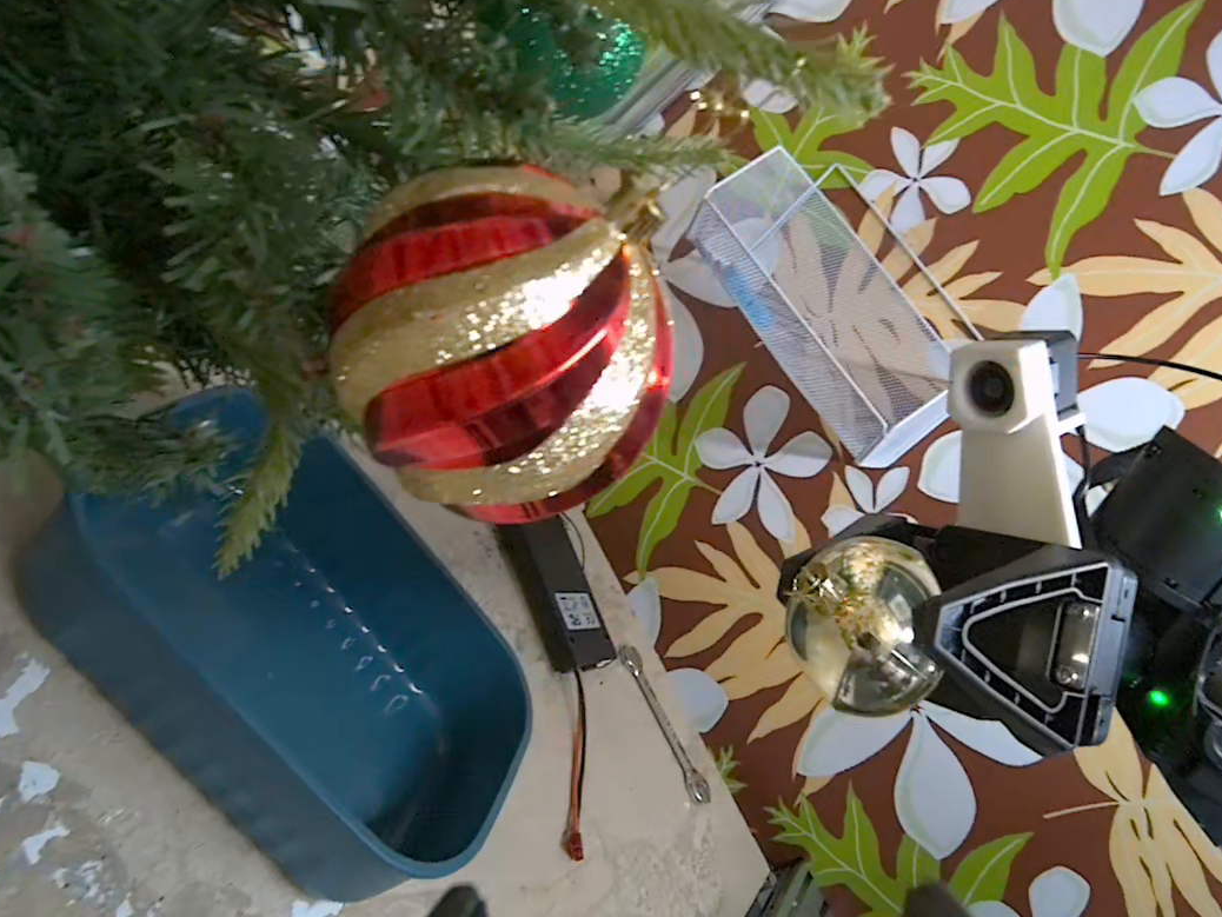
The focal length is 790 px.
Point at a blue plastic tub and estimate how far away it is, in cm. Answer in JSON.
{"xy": [306, 666], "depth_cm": 43.5}
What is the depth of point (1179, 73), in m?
0.695
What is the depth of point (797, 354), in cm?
70.4
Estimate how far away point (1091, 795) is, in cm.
71.8
